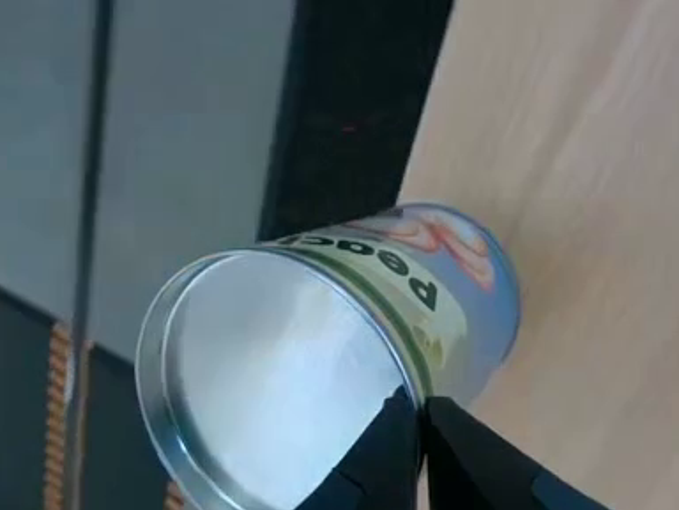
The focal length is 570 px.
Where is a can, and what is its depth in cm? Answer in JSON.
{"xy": [292, 324], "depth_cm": 12.4}
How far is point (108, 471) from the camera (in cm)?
199.7
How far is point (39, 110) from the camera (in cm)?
175.4
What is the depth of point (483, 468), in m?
0.08
